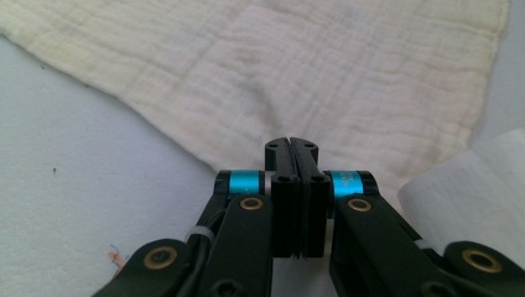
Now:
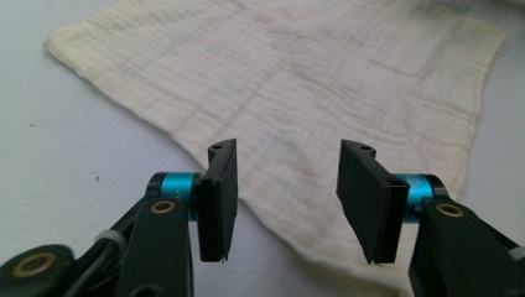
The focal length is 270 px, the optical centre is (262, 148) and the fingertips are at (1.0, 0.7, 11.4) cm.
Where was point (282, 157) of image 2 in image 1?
[251, 108]
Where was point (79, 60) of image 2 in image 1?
[8, 22]
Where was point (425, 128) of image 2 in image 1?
[430, 54]
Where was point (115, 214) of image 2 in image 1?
[79, 210]
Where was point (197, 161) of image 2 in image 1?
[152, 124]
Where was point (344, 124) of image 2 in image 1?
[325, 59]
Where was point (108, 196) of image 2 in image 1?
[67, 189]
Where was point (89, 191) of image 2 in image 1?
[46, 186]
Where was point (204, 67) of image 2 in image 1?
[157, 12]
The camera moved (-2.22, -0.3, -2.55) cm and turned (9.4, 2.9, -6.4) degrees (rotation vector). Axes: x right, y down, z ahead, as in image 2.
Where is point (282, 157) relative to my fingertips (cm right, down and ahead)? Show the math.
Same point in image 1: (251, 108)
Lens distortion: small
Without the rotation = (251, 108) rotated by (-9.4, -2.9, 6.4) degrees = (240, 151)
Shift in x = 240 - 282 = -42 px
Pixels from centre = 240 - 262 = -22 px
Depth = (focal length * move right - pixels from centre * move ahead) / shift = (270 * (-2.22) - (-22) * (-2.55)) / (-42) = (-599.4 - 56.1) / (-42) = -655.5 / (-42) = 15.6 cm
Right of the camera = (x - centre x) * depth / focal length = (282 - 262) * 15.6 / 270 = 1.2 cm
Down from the camera = (y - centre y) * depth / focal length = (157 - 148) * 15.6 / 270 = 0.5 cm
Offset = (right, down, depth) - fingertips = (1.2, 0.5, 15.6) - (1.0, 0.7, 11.4) = (0.2, -0.2, 4.2) cm
Would the fingertips close on that exact spot? no
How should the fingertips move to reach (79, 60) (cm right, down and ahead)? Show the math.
Same point in image 1: (8, 22)
Lens distortion: small
Without the rotation = (8, 22) rotated by (-9.4, -2.9, 6.4) degrees = (13, 41)
Shift in x = 13 - 79 = -66 px
Pixels from centre = 13 - 262 = -249 px
Depth = (focal length * move right - pixels from centre * move ahead) / shift = (270 * (-2.22) - (-249) * (-2.55)) / (-66) = (-599.4 - 634.95) / (-66) = -1234.35 / (-66) = 18.7 cm
Right of the camera ≈ -12.9 cm
Down from the camera ≈ -6.2 cm
Offset = (right, down, depth) - fingertips = (-12.9, -6.2, 18.7) - (1.0, 0.7, 11.4) = (-13.9, -6.9, 7.3) cm
Would the fingertips close on that exact spot? no
